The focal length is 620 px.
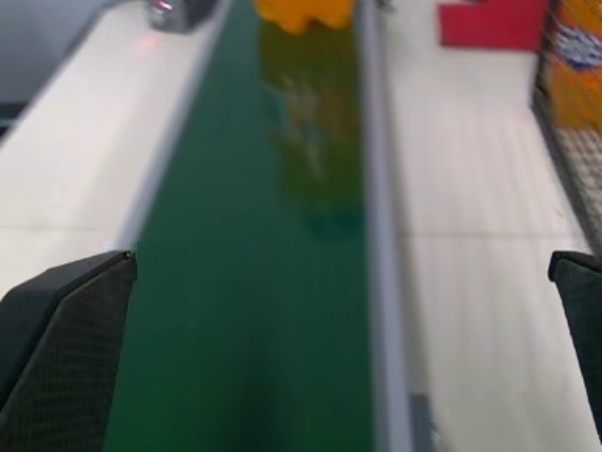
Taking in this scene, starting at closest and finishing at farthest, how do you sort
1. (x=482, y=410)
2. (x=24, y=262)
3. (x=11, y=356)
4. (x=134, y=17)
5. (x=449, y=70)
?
(x=11, y=356) → (x=482, y=410) → (x=24, y=262) → (x=449, y=70) → (x=134, y=17)

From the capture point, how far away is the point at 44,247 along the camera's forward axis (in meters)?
0.341

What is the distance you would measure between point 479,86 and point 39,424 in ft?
1.365

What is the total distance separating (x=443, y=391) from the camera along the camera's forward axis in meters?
0.246

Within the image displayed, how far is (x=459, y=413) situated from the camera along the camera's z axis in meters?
0.239

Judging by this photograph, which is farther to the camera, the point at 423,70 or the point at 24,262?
the point at 423,70

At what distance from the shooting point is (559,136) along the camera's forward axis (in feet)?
1.243

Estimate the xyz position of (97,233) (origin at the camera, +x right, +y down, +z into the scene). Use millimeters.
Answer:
(-115, 4, 346)

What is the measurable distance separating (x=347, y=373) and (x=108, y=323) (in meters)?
0.093

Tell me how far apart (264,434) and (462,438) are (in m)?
0.108

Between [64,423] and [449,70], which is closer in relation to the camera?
[64,423]

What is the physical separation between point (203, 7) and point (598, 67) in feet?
1.097

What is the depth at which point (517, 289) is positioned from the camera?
0.946ft

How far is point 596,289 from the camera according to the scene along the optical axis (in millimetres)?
90

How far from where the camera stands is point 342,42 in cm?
34.0

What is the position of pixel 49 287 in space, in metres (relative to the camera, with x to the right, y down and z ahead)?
(-0.032, 0.008, 0.078)

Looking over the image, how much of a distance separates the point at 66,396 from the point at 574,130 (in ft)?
1.223

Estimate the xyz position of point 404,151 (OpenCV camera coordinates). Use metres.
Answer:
(0.063, -0.045, 0.379)

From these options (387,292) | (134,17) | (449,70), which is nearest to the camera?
(387,292)

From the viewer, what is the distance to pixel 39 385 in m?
0.065

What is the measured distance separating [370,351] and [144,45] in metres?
0.447

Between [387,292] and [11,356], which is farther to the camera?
[387,292]

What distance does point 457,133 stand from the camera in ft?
1.282
